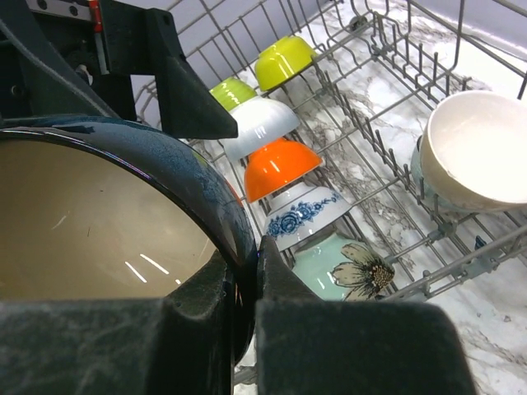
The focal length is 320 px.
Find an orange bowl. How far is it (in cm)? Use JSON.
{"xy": [281, 162], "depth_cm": 40.7}
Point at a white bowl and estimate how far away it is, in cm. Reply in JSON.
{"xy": [264, 119], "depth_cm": 43.6}
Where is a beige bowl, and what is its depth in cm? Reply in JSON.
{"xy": [474, 137], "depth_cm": 30.1}
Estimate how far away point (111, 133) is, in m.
0.099
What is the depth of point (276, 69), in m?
0.519
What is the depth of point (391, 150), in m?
0.421
